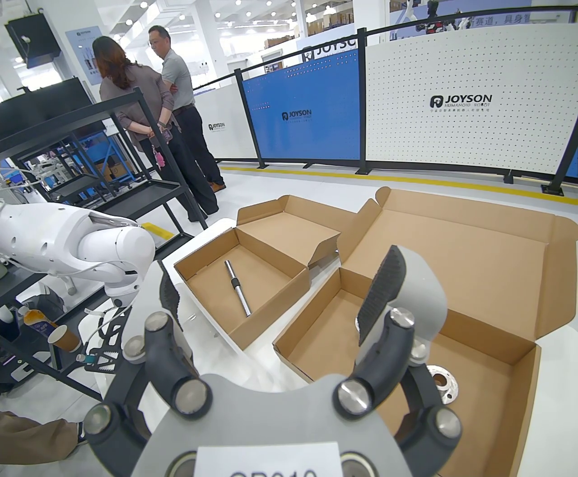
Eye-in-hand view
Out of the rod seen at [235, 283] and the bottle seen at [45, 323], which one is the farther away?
Measured from the camera, the farther of the rod seen at [235, 283] and the bottle seen at [45, 323] is the bottle.
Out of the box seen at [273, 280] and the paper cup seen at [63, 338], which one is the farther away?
Measured from the camera, the farther of the box seen at [273, 280] and the paper cup seen at [63, 338] is the paper cup.
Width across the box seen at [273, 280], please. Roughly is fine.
Side to side, the width of the box seen at [273, 280] is about 9 in.
